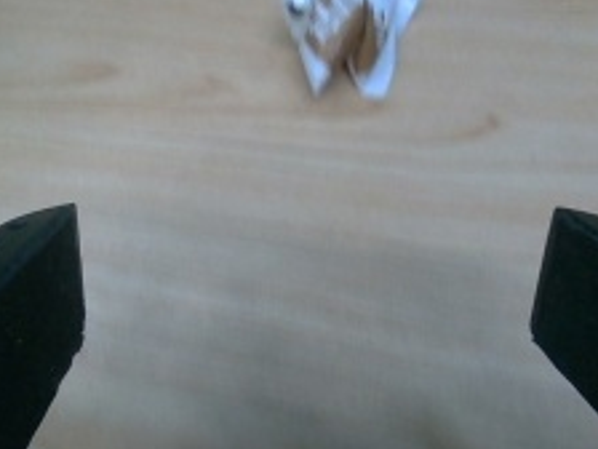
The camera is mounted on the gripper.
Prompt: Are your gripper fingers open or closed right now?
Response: My gripper fingers are open, with a wide gap between them.

Prompt: Is point x=553, y=399 nearer to the point the photo was taken from than point x=62, y=164?
Response: yep

Prompt: What's the distance from my viewpoint to the small crumpled wrapper located at x=348, y=28? Round it. Answer in a sentence.
Response: Looking through the camera, the small crumpled wrapper located at x=348, y=28 is about 16 cm away.

Prompt: How far from the camera would you say point x=583, y=343 is? Round it. Answer in a sentence.
Response: The distance from the camera to point x=583, y=343 is 9 cm.

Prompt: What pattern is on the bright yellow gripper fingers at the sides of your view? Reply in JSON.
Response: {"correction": "The gripper fingers are black, not bright yellow", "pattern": "none visible, they look plain"}

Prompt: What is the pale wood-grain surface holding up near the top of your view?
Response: A small white and brown item, which looks like a wrapper, is resting on the wood-grain surface.

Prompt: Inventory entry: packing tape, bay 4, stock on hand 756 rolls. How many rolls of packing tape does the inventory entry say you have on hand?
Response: The entry lists 756 rolls of packing tape on hand.

